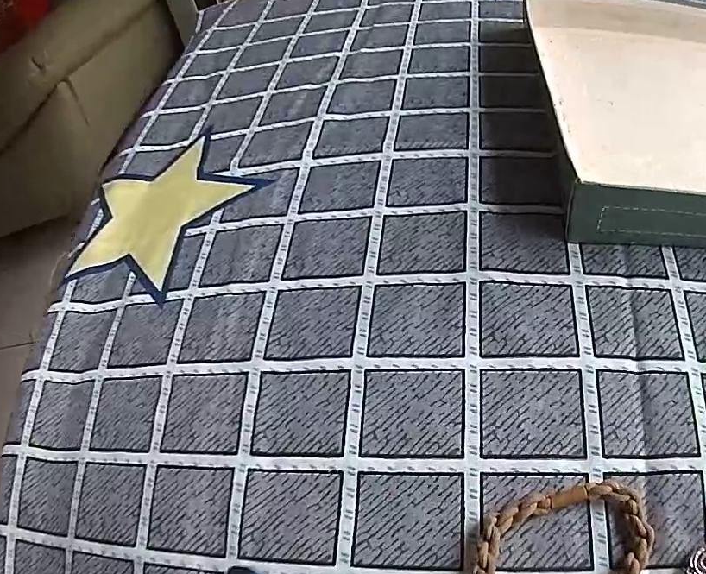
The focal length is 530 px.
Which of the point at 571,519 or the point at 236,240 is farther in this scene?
the point at 236,240

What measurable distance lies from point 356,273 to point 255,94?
7.10 inches

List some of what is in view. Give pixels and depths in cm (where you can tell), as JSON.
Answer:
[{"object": "braided tan bracelet", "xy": [558, 558]}, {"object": "worktop", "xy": [317, 385], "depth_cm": 20.3}]

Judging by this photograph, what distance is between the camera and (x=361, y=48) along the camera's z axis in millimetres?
350

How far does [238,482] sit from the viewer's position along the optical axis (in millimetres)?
188

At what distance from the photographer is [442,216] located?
0.784ft

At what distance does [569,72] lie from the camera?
0.290m

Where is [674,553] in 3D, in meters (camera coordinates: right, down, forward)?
(0.105, 0.085, 0.136)

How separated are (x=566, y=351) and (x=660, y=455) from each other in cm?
5.2

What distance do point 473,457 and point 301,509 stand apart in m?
0.064

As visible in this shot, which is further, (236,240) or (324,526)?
(236,240)

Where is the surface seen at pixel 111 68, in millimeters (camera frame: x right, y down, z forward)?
(-537, -496, 1011)

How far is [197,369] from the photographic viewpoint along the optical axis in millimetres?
221

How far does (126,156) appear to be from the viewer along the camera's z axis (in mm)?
332

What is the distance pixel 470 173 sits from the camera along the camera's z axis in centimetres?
25.2

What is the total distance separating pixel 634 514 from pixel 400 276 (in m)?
0.132

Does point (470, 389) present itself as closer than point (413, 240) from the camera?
Yes

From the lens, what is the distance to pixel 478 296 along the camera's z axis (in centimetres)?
21.0
